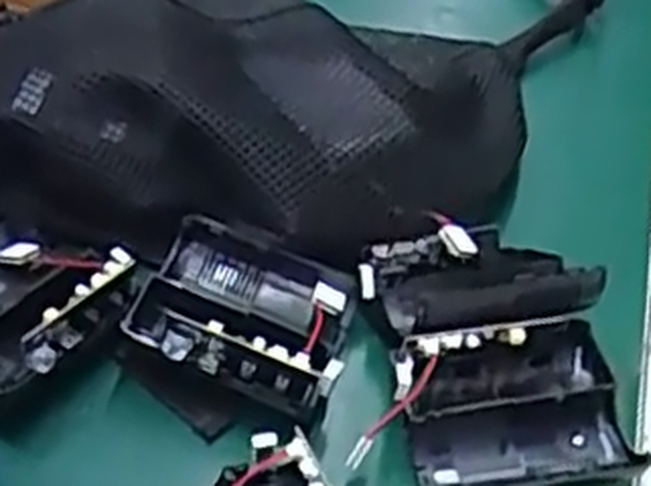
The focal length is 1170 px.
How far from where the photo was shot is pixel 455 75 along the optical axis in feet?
1.902

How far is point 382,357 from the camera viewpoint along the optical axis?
488 millimetres

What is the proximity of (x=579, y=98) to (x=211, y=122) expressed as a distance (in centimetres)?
24.4

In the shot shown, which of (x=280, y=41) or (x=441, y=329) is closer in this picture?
(x=441, y=329)

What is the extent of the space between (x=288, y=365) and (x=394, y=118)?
12.5cm

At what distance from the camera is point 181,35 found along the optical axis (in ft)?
1.639

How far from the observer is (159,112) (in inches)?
18.51

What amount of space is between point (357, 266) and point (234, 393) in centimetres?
7.6

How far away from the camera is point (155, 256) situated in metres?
0.486

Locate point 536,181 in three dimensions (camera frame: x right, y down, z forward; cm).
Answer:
(11.4, -3.3, 66.0)

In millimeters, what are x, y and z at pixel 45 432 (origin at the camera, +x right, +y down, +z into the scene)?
(-105, 71, 430)

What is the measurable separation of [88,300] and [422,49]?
0.245 metres

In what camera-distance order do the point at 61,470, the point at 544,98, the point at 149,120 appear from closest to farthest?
the point at 61,470
the point at 149,120
the point at 544,98

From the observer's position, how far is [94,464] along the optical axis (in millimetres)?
429

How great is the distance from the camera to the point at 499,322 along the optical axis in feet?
1.440

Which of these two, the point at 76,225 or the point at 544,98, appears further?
the point at 544,98

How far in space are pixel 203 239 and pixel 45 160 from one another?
3.03 inches

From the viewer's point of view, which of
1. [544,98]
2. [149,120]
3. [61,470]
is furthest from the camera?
[544,98]

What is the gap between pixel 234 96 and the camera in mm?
493

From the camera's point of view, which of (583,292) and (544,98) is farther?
(544,98)

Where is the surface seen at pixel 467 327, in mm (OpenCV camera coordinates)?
(52, 31, 440)

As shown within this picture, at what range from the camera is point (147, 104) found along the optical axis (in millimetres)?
471

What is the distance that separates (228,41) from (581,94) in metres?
0.222
